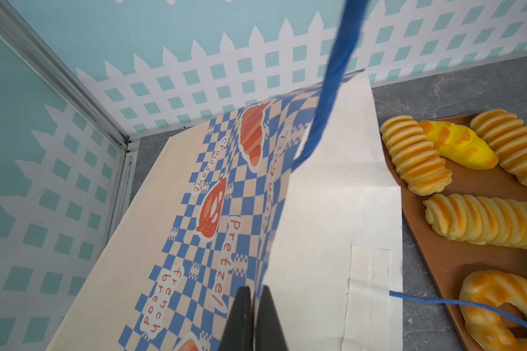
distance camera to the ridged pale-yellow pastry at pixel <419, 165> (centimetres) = 35
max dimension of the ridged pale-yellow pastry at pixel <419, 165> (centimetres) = 14
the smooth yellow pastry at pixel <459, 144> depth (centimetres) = 36
